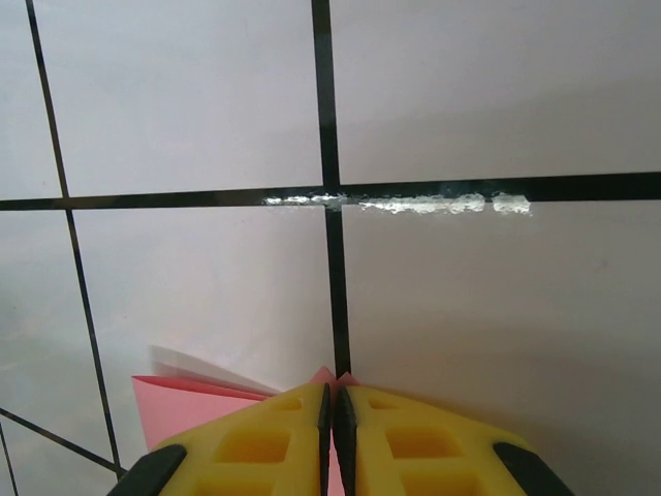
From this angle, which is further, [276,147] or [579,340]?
[276,147]

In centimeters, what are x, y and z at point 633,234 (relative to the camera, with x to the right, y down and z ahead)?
(4.5, -0.3, 6.0)

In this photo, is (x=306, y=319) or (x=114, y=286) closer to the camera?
(x=306, y=319)

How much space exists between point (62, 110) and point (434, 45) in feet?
0.372

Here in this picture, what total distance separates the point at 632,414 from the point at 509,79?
57 mm

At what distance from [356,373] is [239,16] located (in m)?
0.081

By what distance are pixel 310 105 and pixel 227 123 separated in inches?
0.88

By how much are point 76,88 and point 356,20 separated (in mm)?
90

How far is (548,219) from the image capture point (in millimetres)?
65

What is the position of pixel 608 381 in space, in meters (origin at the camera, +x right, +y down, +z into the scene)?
(0.045, 0.021, 0.065)

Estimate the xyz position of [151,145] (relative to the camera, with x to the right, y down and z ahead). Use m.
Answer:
(-0.047, -0.028, 0.107)

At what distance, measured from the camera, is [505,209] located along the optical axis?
0.222 feet

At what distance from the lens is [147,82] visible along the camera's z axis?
0.337 feet

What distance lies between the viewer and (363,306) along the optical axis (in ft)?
0.279

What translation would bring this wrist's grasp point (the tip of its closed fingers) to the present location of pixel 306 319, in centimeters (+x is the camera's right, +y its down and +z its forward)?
(-0.8, -1.9, 0.0)

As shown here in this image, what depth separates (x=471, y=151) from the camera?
0.225 ft

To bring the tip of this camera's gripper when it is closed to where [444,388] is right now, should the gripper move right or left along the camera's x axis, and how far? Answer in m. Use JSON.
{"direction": "right", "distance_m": 0.020}

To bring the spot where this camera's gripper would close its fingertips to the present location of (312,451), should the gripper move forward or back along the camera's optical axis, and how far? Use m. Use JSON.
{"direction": "back", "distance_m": 0.029}

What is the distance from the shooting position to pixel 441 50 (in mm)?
68

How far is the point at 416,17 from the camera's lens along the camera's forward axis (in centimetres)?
6.8

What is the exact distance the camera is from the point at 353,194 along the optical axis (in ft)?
0.265

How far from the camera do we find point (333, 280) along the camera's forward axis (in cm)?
8.7

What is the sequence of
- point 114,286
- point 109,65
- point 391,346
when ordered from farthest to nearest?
1. point 114,286
2. point 109,65
3. point 391,346

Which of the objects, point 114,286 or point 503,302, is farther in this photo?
point 114,286

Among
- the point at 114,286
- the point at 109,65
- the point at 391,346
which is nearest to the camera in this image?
the point at 391,346

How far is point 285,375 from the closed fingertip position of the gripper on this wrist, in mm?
15

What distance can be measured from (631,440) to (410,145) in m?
0.061
